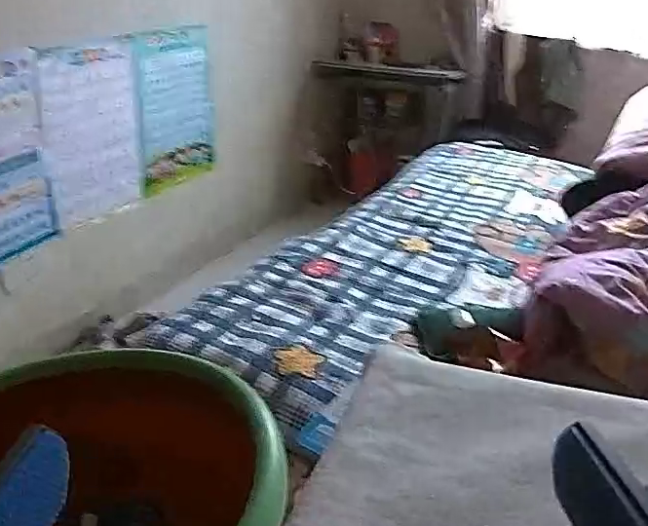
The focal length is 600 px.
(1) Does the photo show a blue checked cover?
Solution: yep
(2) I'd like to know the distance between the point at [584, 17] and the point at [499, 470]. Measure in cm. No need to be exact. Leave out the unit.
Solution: 272
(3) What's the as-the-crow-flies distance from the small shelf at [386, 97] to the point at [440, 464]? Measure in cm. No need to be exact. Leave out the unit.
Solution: 276
